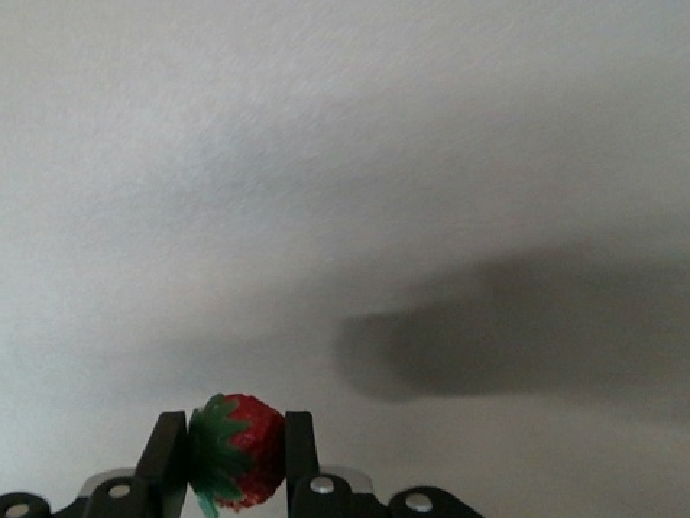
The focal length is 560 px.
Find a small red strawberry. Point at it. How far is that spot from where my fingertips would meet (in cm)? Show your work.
Where the fingertips would meet: at (235, 443), depth ≈ 16.4 cm
Small red strawberry: at (242, 453), depth ≈ 14.5 cm
Ahead = object depth - fingertip depth = 14.5 - 16.4 = -1.9 cm
Right of the fingertips ≈ 0.3 cm
Down from the fingertips ≈ -0.4 cm
Straight-line distance = √(ahead² + right² + down²) = √((-1.9)² + 0.3² + (-0.4)²) = 2.0 cm
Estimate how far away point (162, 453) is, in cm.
13.6
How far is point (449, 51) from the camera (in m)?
0.146
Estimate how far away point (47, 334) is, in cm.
27.9
